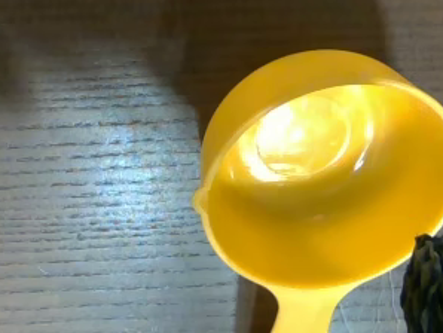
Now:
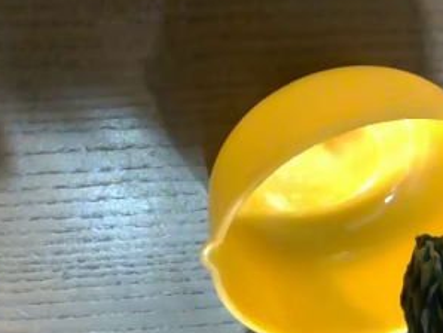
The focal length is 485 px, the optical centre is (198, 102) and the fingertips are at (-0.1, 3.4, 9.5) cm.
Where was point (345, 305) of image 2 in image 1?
[319, 259]
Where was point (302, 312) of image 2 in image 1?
[282, 263]
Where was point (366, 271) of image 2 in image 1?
[338, 232]
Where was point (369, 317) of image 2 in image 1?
[339, 269]
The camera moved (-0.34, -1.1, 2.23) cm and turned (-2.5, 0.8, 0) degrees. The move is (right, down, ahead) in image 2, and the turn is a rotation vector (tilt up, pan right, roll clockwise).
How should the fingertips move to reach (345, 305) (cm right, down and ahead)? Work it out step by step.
Same point in image 1: (319, 259)
Lens distortion: small
Without the rotation = (319, 259) rotated by (2.5, -0.8, 0) degrees = (310, 235)
Disparity in y = 235 − 305 = -70 px
Pixels from centre = 235 − 102 = 133 px
Depth = (focal length × move down − pixels from centre × move ahead) ÷ disparity = (485 × (-1.1) − 133 × 2.23) ÷ (-70) = (-533.5 − 296.59) ÷ (-70) = -830.09 ÷ (-70) = 11.9 cm
Right of the camera = (x − centre x) × depth ÷ focal length = (345 − 198) × 11.9 ÷ 485 = 3.6 cm
Down from the camera = (y − centre y) × depth ÷ focal length = (305 − 102) × 11.9 ÷ 485 = 5.0 cm
From the fingertips = (right, down, depth) − fingertips = (3.6, 5.0, 11.9) − (-0.1, 3.4, 9.5) = (3.7, 1.6, 2.4) cm
Would closing now pinch that exact spot? no
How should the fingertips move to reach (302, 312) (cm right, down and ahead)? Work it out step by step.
Same point in image 1: (282, 263)
Lens distortion: small
Without the rotation = (282, 263) rotated by (2.5, -0.8, 0) degrees = (274, 239)
Disparity in y = 239 − 312 = -73 px
Pixels from centre = 239 − 102 = 137 px
Depth = (focal length × move down − pixels from centre × move ahead) ÷ disparity = (485 × (-1.1) − 137 × 2.23) ÷ (-73) = (-533.5 − 305.51) ÷ (-73) = -839.01 ÷ (-73) = 11.5 cm
Right of the camera = (x − centre x) × depth ÷ focal length = (302 − 198) × 11.5 ÷ 485 = 2.5 cm
Down from the camera = (y − centre y) × depth ÷ focal length = (312 − 102) × 11.5 ÷ 485 = 5.0 cm
From the fingertips = (right, down, depth) − fingertips = (2.5, 5.0, 11.5) − (-0.1, 3.4, 9.5) = (2.6, 1.6, 2.0) cm
Would closing now pinch that exact spot? no
